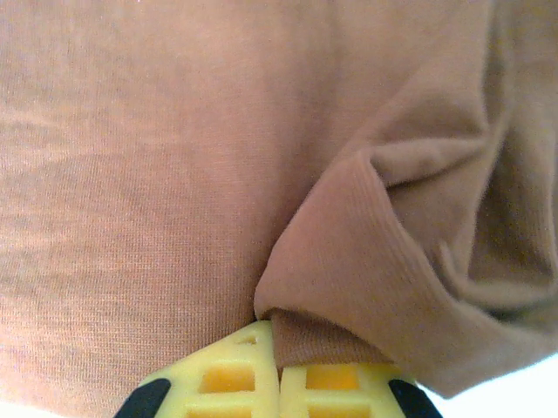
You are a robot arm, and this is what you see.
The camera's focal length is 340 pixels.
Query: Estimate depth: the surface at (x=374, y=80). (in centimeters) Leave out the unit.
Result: 11.7
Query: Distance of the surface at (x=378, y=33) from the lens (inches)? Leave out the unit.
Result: 4.7
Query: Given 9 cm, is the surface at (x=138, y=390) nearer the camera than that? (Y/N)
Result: Y.
